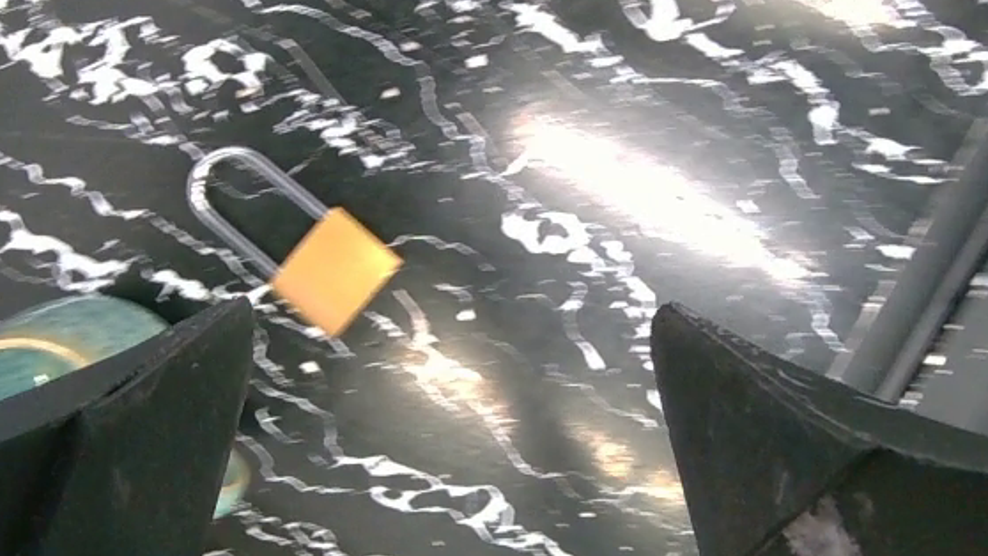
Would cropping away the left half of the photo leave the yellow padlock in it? no
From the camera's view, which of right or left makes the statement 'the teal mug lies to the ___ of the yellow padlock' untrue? right
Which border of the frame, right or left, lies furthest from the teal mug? right
